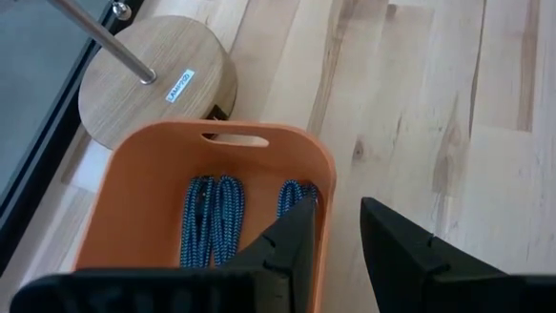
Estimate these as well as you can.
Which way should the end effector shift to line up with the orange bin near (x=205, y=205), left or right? For the orange bin near (x=205, y=205), it's left.
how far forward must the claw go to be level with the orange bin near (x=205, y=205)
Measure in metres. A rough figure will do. About 0.12 metres along the axis.
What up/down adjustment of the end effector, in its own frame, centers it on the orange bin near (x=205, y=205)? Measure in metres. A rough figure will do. Go 0.06 metres down.
